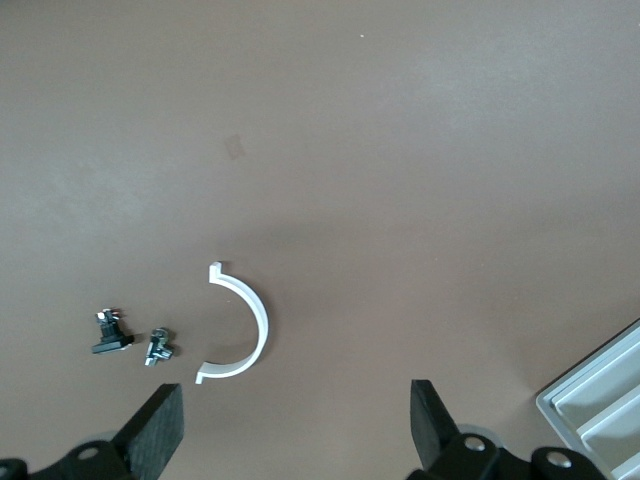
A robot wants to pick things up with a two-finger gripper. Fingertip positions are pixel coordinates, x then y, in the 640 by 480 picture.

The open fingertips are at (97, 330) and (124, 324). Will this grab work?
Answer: Yes

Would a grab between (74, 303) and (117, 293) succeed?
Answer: No

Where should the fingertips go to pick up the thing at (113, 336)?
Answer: [[93, 332], [130, 325]]

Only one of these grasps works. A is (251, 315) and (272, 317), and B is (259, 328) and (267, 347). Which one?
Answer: A

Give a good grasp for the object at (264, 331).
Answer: [[253, 336], [274, 340]]

